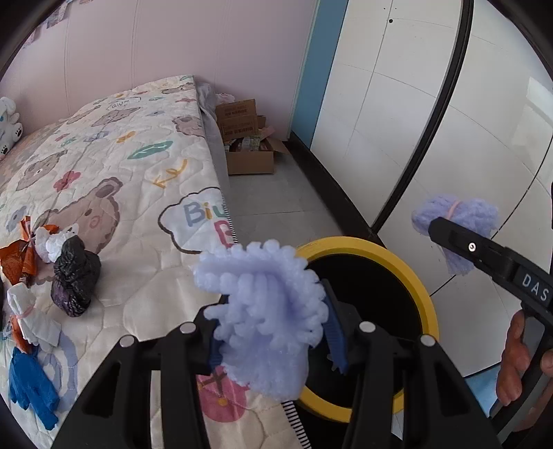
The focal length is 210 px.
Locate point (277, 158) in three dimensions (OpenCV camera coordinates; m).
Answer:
(0.003, -0.593, 1.572)

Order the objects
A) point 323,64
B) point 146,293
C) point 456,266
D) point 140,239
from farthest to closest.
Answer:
point 323,64
point 140,239
point 146,293
point 456,266

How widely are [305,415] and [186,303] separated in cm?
17.4

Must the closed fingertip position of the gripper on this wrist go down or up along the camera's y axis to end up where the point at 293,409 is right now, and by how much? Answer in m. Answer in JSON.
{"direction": "down", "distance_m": 0.122}

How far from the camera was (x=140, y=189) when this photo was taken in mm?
290

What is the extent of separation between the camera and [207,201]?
11.65 inches

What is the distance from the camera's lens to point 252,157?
1.31 m

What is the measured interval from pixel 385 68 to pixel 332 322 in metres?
0.98

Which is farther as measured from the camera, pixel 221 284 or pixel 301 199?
pixel 301 199

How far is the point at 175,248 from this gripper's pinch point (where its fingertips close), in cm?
16.1

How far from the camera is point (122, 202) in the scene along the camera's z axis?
0.27 metres

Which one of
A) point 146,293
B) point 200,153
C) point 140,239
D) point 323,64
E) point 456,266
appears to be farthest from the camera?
point 323,64

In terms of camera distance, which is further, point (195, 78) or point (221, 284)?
point (195, 78)

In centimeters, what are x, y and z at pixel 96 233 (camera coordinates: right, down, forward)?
(-25.2, -0.1, 21.7)

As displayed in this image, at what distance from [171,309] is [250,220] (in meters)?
0.92

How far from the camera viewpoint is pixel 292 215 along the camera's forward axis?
117.1 cm

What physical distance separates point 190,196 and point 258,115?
1416mm

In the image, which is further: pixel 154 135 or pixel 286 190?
pixel 286 190

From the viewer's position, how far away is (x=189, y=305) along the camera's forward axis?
0.630 ft

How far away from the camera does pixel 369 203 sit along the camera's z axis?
0.89m

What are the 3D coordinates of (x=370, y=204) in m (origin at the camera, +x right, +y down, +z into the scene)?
(0.422, -0.135, 0.888)

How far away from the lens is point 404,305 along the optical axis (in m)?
0.31

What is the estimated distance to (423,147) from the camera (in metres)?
0.56

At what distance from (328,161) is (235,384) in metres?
1.20

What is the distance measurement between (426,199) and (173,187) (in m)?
0.75

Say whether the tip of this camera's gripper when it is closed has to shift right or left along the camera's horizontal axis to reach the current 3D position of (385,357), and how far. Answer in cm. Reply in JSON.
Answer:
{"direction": "right", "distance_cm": 3.7}

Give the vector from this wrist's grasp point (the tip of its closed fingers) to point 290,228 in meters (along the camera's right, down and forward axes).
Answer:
(0.074, -0.070, 0.974)
